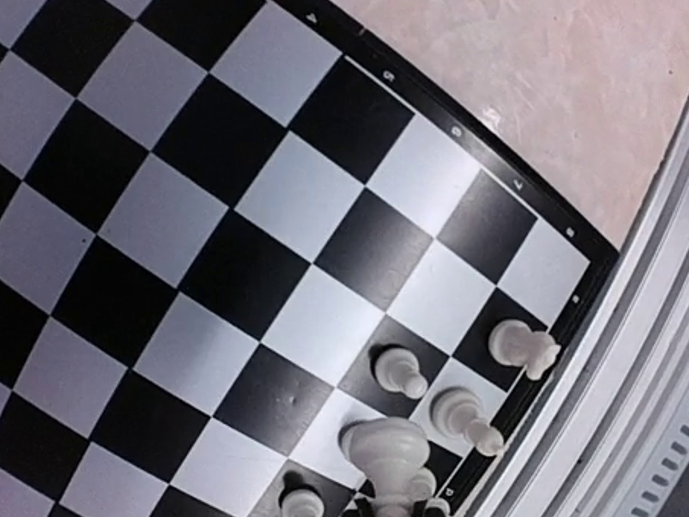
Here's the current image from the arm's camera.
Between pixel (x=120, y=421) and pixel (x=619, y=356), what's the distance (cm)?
distance from pixel (x=120, y=421) to pixel (x=619, y=356) is roughly 22.1 cm
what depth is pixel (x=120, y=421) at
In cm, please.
Pixel (x=120, y=421) appears at a camera distance of 16.8 cm.
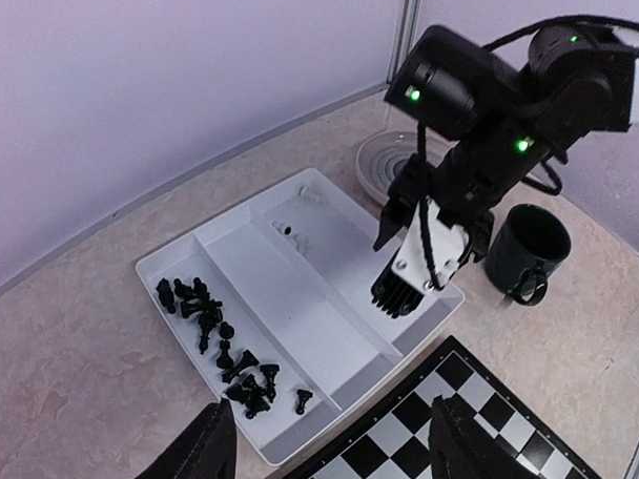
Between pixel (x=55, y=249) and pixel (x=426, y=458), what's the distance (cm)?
distance from pixel (x=55, y=249) to pixel (x=426, y=458) is roughly 54.5 cm
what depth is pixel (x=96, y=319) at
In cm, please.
Pixel (x=96, y=319) appears at a camera distance of 37.4 cm.
